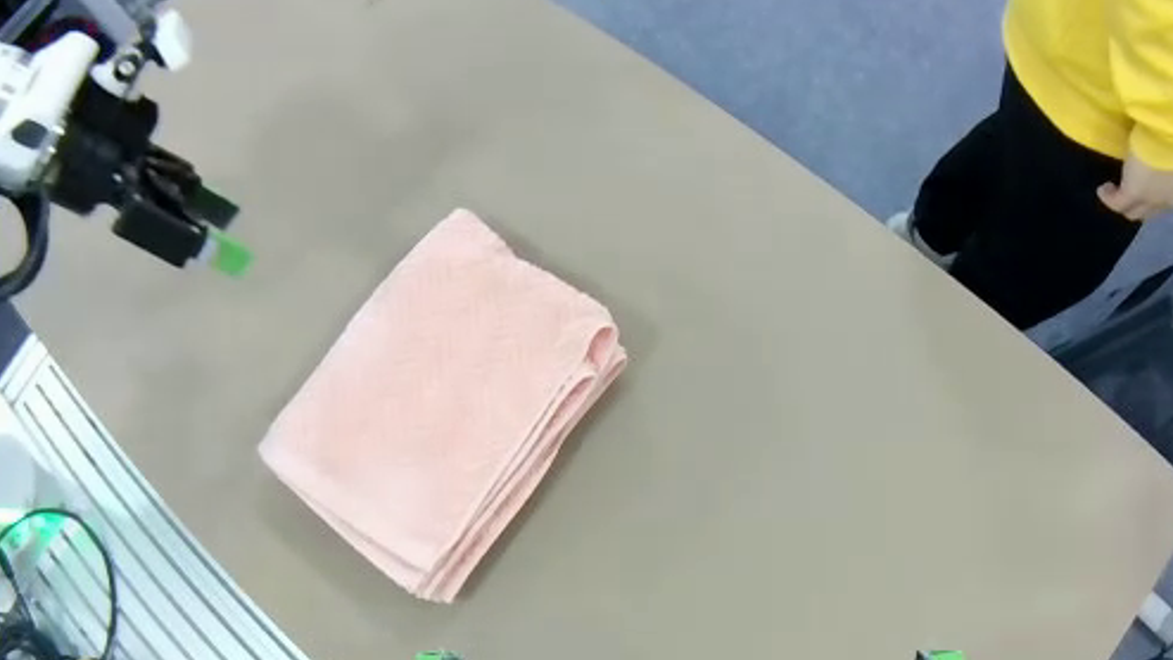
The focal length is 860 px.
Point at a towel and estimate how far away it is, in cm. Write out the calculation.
Position in the image: (423, 430)
Endpoints: (345, 535), (541, 272)
Size in the image = sqrt((541 - 345)^2 + (535 - 272)^2) = 328 px
Actual size: about 25.0 cm
Depth = focal length * actual size / size in the image = 860 * 25.0 / 328 = 65.5 cm
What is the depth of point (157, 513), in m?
0.838
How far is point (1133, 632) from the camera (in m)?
1.485
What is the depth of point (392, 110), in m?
0.754
